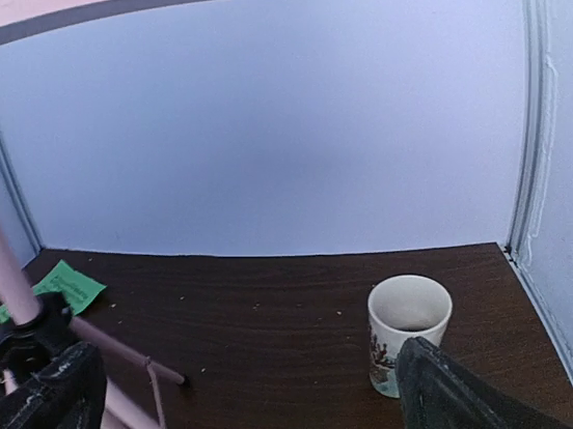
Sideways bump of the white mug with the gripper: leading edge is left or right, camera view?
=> right
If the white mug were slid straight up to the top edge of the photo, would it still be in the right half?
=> yes
